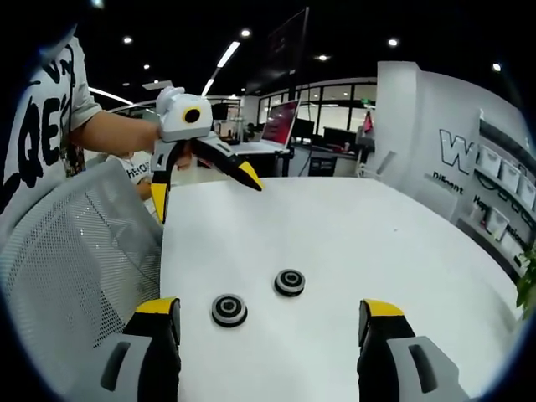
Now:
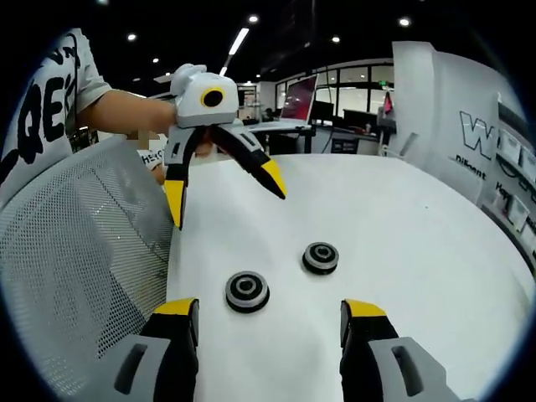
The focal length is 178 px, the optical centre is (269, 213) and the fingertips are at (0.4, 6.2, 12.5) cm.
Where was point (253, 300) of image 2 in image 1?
[234, 317]
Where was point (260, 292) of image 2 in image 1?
[239, 311]
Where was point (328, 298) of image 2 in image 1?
[298, 317]
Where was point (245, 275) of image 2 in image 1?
[228, 298]
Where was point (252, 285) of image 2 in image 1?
[233, 305]
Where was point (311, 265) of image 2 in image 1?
[281, 288]
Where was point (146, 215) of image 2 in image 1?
[133, 233]
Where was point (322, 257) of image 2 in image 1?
[291, 282]
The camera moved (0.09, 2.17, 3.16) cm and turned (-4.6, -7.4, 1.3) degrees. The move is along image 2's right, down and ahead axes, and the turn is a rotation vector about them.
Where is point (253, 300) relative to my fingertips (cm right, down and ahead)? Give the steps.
Same point in image 1: (234, 317)
Lens distortion: too large to triangulate
Depth by eye ~ 14.9 cm
Right of the camera ~ -1.5 cm
Down from the camera ~ 8.0 cm
Offset = (right, down, depth) - fingertips = (-1.5, 8.0, 14.9) - (0.4, 6.2, 12.5) = (-1.9, 1.8, 2.4) cm
Between the fingers? no
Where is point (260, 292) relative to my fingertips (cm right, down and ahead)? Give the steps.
Same point in image 1: (239, 311)
Lens distortion: too large to triangulate
Depth by eye ~ 15.7 cm
Right of the camera ~ -0.9 cm
Down from the camera ~ 7.5 cm
Offset = (right, down, depth) - fingertips = (-0.9, 7.5, 15.7) - (0.4, 6.2, 12.5) = (-1.3, 1.3, 3.2) cm
Between the fingers? no
